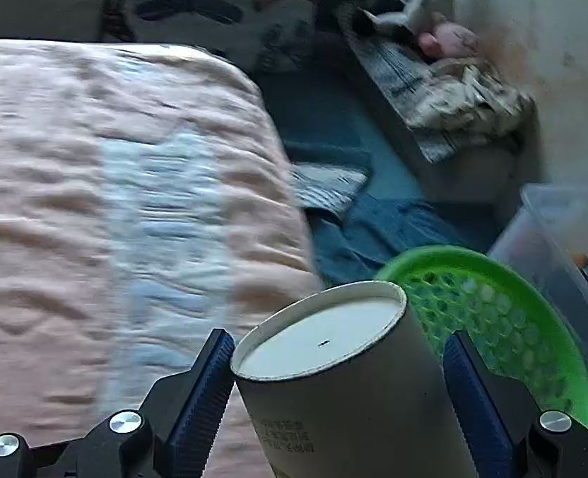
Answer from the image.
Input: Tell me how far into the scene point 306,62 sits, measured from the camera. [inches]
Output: Depth: 46.5 inches.
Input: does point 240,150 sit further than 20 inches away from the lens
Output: nope
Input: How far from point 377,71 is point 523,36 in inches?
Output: My estimate is 16.1 inches.
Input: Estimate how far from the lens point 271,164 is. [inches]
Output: Estimated at 15.5 inches.
